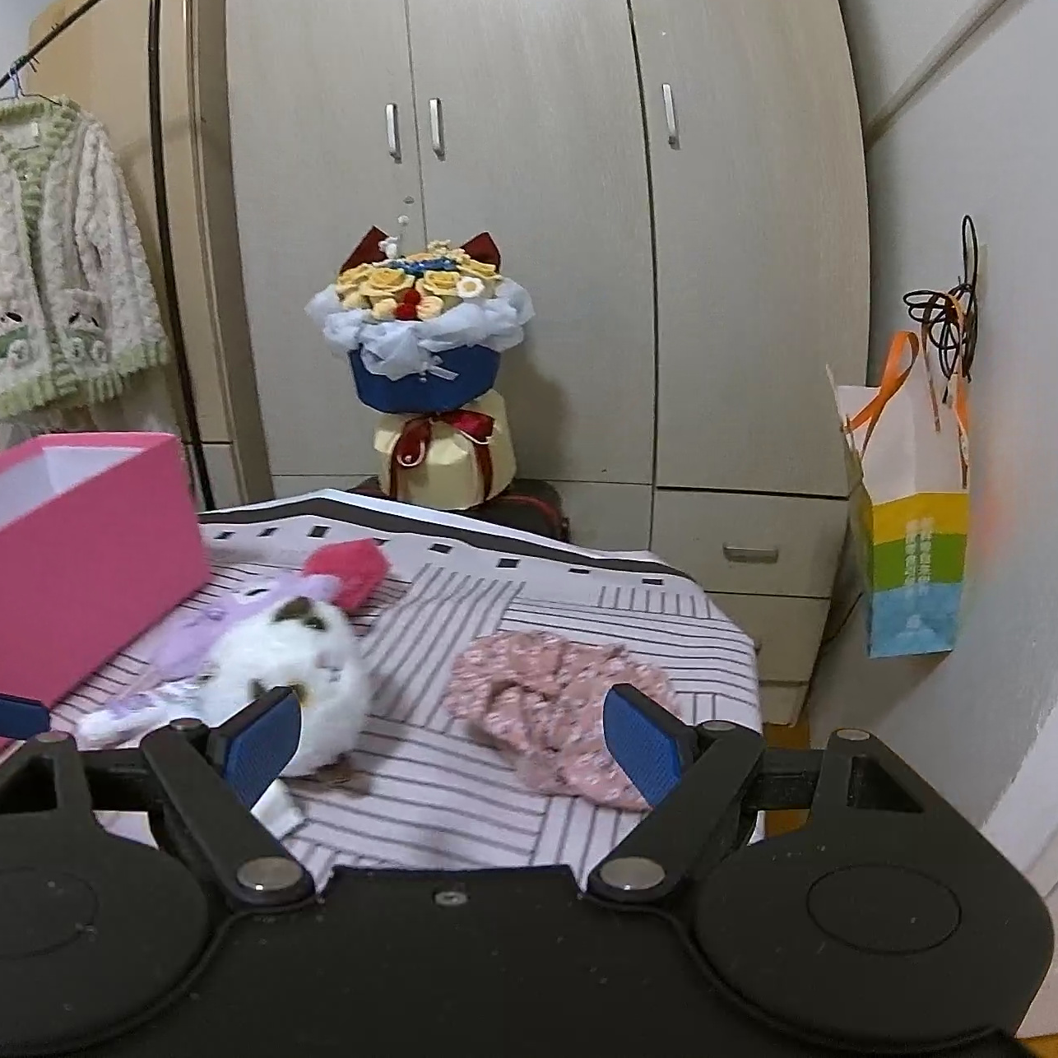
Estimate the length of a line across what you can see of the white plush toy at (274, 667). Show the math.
True size ≈ 7.0 cm
Edges: (224, 634), (362, 726)
Size in pixels = √((362 − 224)² + (726 − 634)²) = 166 px
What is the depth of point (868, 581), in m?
0.505
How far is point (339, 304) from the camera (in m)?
0.714
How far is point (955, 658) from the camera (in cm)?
45.6
